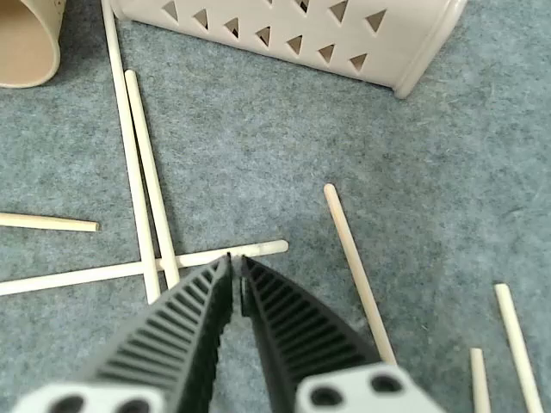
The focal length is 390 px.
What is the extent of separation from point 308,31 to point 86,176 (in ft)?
0.422

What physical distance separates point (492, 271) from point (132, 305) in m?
0.167

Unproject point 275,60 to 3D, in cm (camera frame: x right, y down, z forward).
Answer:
(0.1, -8.1, 21.3)

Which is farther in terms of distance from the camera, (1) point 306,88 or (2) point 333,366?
(1) point 306,88

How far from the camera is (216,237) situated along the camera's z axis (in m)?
0.185

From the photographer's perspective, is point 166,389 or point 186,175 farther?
point 186,175

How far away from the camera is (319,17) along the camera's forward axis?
6.97 inches

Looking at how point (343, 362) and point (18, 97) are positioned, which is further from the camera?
point (18, 97)

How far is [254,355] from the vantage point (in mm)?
170

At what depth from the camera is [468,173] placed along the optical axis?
19.8cm

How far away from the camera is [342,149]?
199mm

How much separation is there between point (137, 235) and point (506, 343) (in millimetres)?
176

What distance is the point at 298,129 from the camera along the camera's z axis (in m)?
0.201

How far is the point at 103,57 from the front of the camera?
0.210 meters

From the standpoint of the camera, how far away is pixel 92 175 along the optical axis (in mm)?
191

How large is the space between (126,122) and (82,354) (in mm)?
110

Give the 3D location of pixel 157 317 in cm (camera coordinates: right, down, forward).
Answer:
(-2.9, 2.7, 9.6)

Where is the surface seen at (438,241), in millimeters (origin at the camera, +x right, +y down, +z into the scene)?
(80, 16, 188)

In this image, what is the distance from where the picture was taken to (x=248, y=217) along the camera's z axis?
0.616ft

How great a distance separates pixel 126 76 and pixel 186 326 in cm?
15.7

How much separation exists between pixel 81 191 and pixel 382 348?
15.8cm
